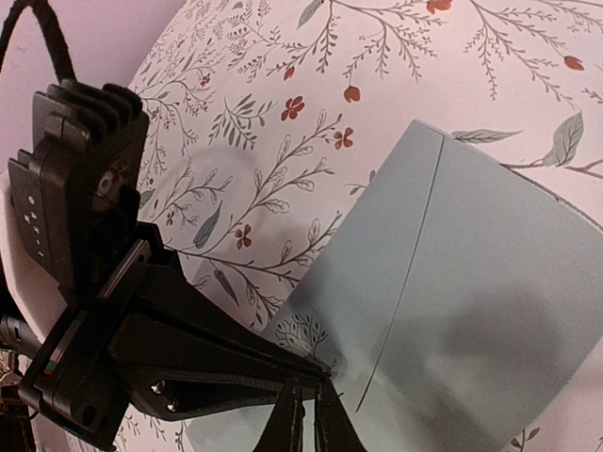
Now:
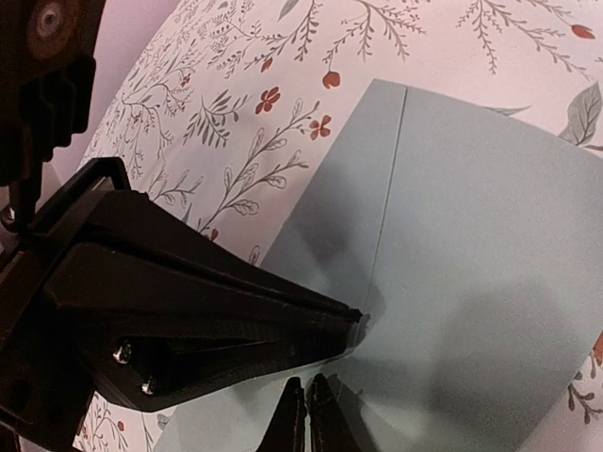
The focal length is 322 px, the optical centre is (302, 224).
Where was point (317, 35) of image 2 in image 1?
[336, 48]
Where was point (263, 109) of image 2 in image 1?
[288, 117]
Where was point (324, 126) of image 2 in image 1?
[347, 138]
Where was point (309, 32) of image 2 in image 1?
[329, 44]
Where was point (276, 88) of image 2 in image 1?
[300, 98]
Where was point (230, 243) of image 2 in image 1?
[262, 238]
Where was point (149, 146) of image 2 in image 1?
[171, 143]
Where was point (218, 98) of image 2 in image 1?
[242, 101]
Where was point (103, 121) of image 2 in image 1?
hidden
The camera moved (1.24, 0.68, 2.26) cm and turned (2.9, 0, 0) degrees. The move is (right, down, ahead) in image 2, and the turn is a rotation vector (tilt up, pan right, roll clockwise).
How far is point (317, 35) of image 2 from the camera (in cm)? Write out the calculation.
Same point in image 1: (336, 48)
Lens distortion: too large to triangulate
Estimated depth ~ 15.4 cm
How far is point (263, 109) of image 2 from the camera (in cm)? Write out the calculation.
Same point in image 1: (288, 117)
Lens distortion: small
Without the rotation = (288, 117) rotated by (-2.9, 0, 0) degrees = (288, 135)
Shift in y = 135 - 109 = 26 px
Pixels from centre = 135 - 224 = -89 px
Depth = (focal length * move down - pixels from centre * move ahead) / shift = (322 * 0.68 - (-89) * 2.26) / 26 = (218.96 - (-201.14)) / 26 = 420.1 / 26 = 16.2 cm
